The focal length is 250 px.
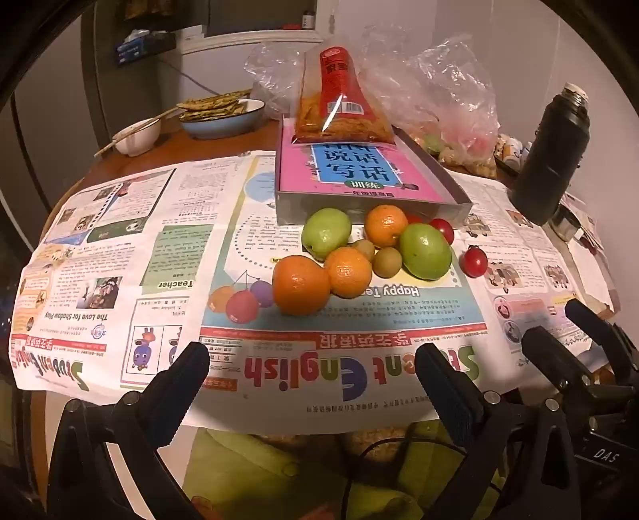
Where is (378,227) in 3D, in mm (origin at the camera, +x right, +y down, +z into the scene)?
(56, -40, 210)

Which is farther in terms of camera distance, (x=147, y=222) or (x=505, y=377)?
(x=147, y=222)

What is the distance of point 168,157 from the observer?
1.146 feet

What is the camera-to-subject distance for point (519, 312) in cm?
19.5

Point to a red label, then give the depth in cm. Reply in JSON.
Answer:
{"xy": [344, 100], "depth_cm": 32.6}

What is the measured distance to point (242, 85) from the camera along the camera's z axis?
989mm

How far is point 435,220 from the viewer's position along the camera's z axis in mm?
231

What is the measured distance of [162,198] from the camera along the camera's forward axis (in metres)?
0.27

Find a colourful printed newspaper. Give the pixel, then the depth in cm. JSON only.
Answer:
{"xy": [168, 256], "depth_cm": 20.7}

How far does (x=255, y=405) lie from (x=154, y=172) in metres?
0.38

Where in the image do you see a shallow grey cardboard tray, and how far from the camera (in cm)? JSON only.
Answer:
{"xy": [455, 208], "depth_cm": 23.6}

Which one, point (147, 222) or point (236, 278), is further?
point (147, 222)

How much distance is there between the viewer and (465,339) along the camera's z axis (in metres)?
0.17

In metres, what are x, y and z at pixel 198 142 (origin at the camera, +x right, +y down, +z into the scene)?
(-0.224, -0.253, 0.389)

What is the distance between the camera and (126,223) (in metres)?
0.23

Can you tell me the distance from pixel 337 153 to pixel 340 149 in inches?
0.68

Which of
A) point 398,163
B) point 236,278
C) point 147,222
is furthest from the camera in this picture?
point 398,163

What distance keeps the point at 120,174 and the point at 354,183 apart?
410mm

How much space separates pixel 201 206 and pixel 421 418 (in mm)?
296

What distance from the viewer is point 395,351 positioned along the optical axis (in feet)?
0.55
